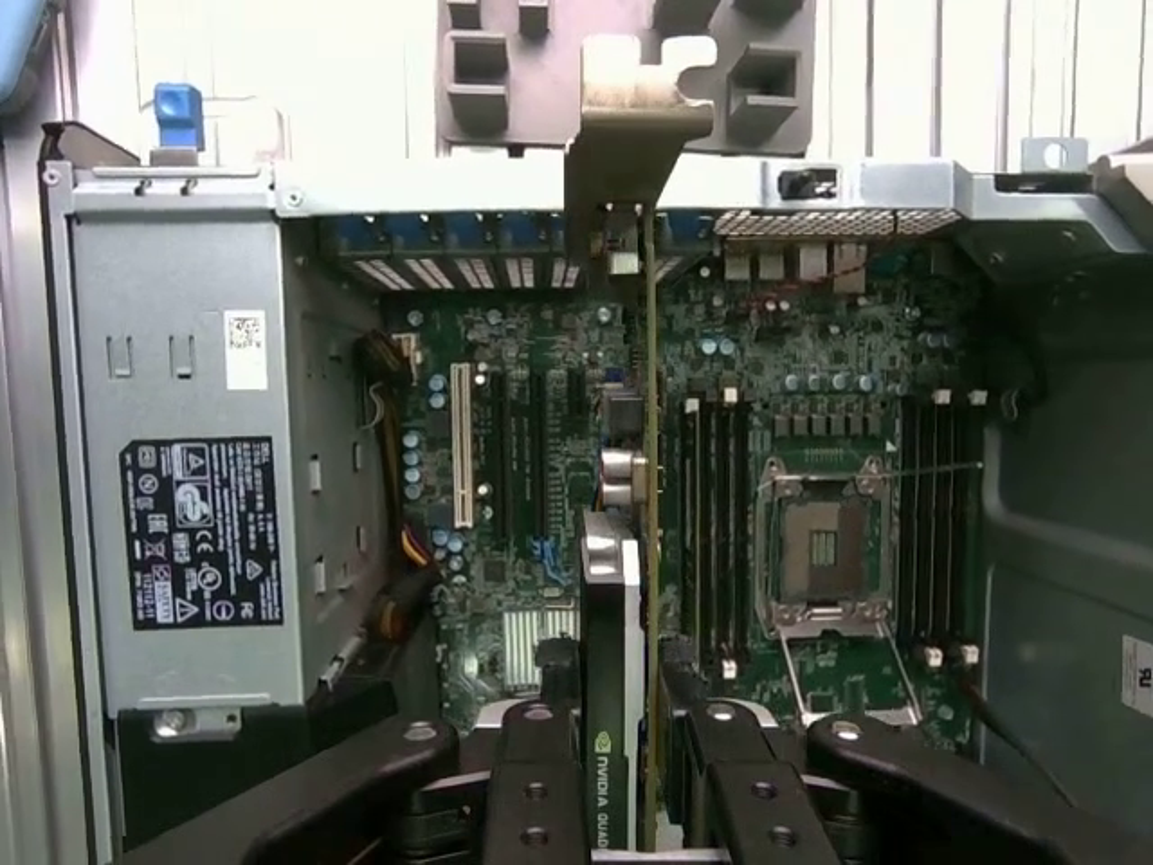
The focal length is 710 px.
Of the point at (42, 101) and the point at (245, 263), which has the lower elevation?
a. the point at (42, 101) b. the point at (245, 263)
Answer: a
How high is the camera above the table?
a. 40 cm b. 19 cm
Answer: a
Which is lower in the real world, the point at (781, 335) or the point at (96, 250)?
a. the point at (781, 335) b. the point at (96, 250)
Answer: a
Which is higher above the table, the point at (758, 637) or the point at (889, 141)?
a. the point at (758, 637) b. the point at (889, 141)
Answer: a
